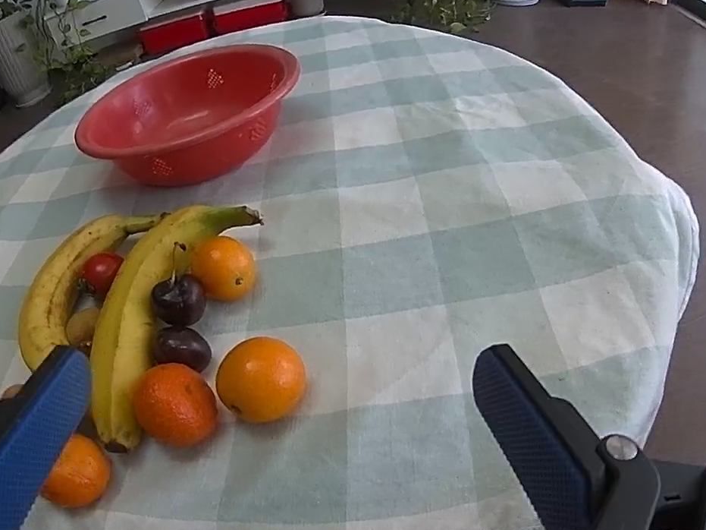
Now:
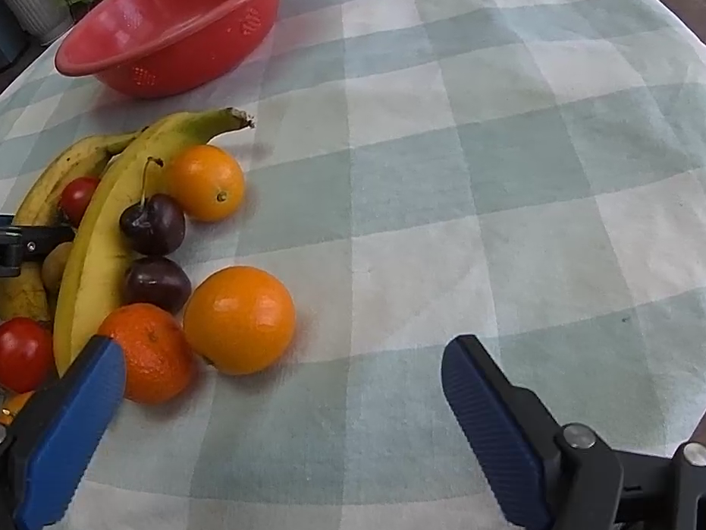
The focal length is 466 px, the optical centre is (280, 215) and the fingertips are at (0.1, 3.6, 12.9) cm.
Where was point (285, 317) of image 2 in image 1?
[298, 377]
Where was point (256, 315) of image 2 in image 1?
[278, 375]
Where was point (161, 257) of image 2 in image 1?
[186, 327]
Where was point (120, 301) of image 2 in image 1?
[152, 360]
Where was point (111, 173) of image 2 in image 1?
[137, 251]
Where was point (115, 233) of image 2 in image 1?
[146, 304]
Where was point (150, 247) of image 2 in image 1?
[177, 318]
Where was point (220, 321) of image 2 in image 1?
[251, 378]
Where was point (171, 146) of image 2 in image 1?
[191, 233]
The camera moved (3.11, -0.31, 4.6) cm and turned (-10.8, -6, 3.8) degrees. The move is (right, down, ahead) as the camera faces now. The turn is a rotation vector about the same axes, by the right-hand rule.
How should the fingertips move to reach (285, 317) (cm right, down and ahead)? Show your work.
Same point in image 1: (298, 377)
Lens distortion: small
Corrected for the turn = (298, 377) rotated by (10.8, 6, -3.8) degrees = (353, 282)
Shift in x = 353 − 285 = 68 px
Pixels from centre = 353 − 280 = 73 px
Depth = (focal length × move right − pixels from centre × move ahead) ÷ shift = (466 × 3.11 − 73 × 4.6) ÷ 68 = (1449.26 − 335.8) ÷ 68 = 1113.46 ÷ 68 = 16.4 cm
Right of the camera = (x − centre x) × depth ÷ focal length = (285 − 280) × 16.4 ÷ 466 = 0.2 cm
Down from the camera = (y − centre y) × depth ÷ focal length = (317 − 215) × 16.4 ÷ 466 = 3.6 cm
Offset = (right, down, depth) − fingertips = (0.2, 3.6, 16.4) − (0.1, 3.6, 12.9) = (0.1, 0.0, 3.5) cm
If I closed now, would that point be between the fingertips? no
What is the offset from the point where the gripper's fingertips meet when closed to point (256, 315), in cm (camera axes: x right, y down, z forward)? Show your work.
Same point in image 1: (278, 375)
Lens distortion: small
Corrected for the turn = (278, 375) rotated by (10.8, 6, -3.8) degrees = (333, 281)
Shift in x = 333 − 256 = 77 px
Pixels from centre = 333 − 280 = 53 px
Depth = (focal length × move right − pixels from centre × move ahead) ÷ shift = (466 × 3.11 − 53 × 4.6) ÷ 77 = (1449.26 − 243.8) ÷ 77 = 1205.46 ÷ 77 = 15.7 cm
Right of the camera = (x − centre x) × depth ÷ focal length = (256 − 280) × 15.7 ÷ 466 = -0.8 cm
Down from the camera = (y − centre y) × depth ÷ focal length = (315 − 215) × 15.7 ÷ 466 = 3.4 cm
Offset = (right, down, depth) − fingertips = (-0.8, 3.4, 15.7) − (0.1, 3.6, 12.9) = (-0.9, -0.2, 2.8) cm
If I closed now, would that point be between the fingertips? no
